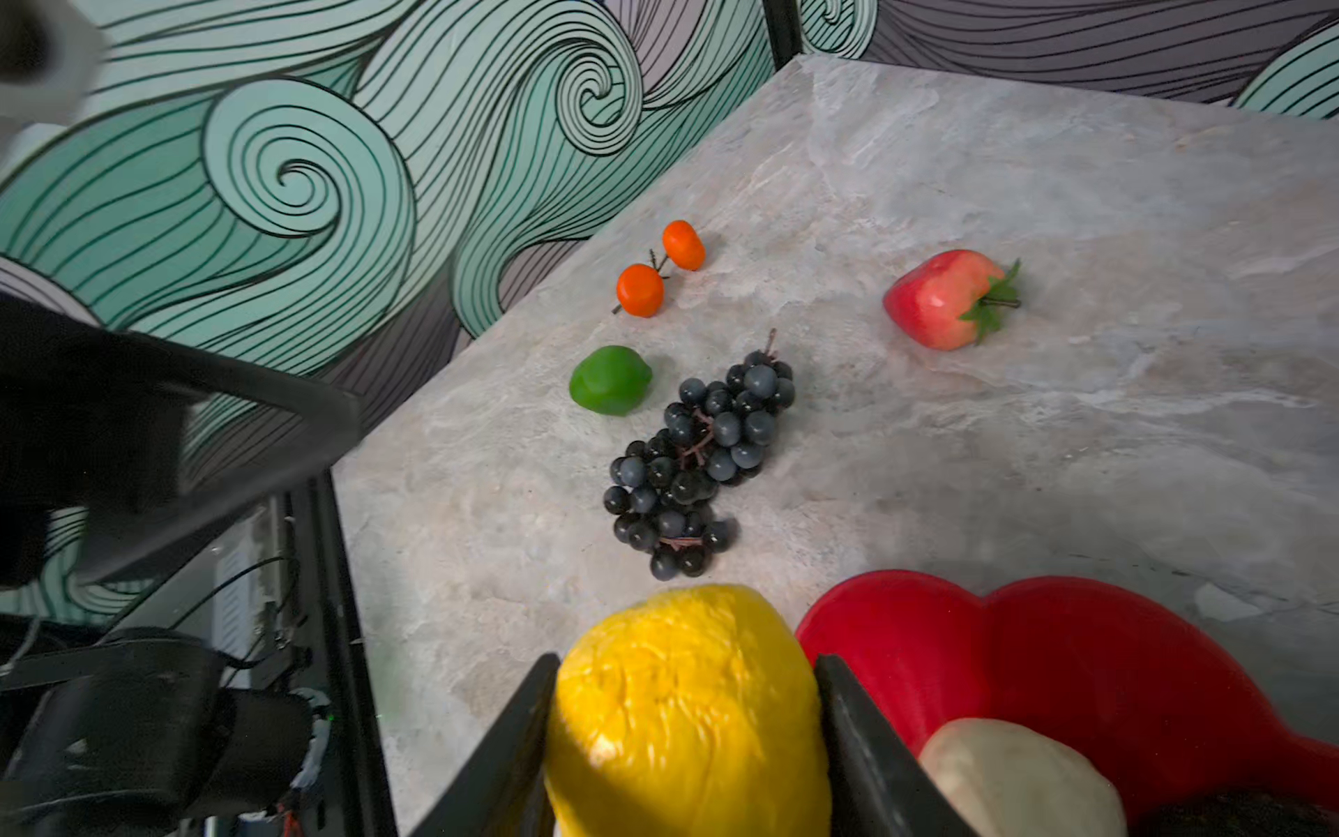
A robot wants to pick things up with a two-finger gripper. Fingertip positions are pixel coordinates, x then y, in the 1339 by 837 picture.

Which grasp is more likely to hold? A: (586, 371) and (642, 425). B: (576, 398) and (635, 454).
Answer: A

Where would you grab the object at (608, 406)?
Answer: [[571, 404], [663, 370]]

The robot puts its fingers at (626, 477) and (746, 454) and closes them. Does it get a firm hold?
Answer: No

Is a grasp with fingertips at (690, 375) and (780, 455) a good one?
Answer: Yes

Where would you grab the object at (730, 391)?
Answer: [[642, 436], [732, 502]]

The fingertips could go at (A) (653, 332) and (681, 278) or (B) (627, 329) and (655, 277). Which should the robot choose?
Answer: B

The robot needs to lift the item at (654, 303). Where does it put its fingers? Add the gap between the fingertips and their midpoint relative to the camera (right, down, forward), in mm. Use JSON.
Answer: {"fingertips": [[614, 321], [677, 280]], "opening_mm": 69, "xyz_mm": [-34, -99, 442]}

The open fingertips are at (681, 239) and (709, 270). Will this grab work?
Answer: Yes

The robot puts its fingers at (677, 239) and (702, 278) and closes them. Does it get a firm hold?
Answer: Yes

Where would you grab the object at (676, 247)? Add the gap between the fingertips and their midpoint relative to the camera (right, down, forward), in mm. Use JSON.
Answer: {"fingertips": [[663, 271], [713, 246]], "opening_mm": 53, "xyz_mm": [6, -138, 448]}

